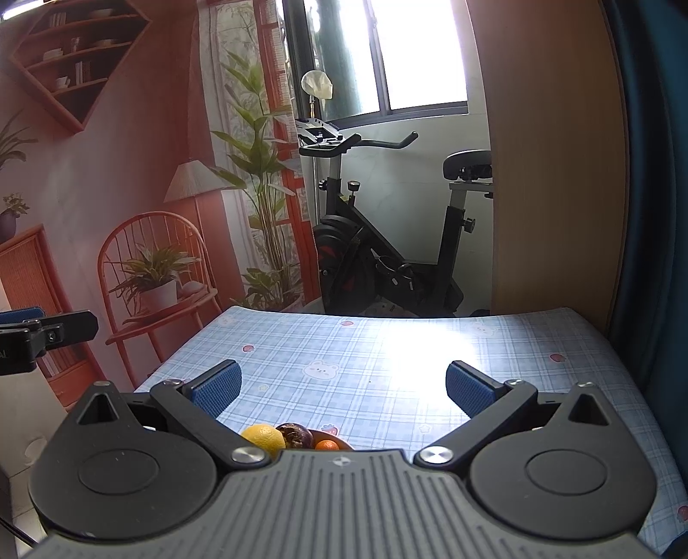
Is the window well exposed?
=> No, it's overexposed
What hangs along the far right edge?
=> A dark blue curtain
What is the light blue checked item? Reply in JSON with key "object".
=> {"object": "tablecloth"}
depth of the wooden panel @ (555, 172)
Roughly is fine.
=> 21 in
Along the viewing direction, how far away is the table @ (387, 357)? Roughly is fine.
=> 22 in
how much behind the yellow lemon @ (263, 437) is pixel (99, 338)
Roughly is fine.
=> 19 in
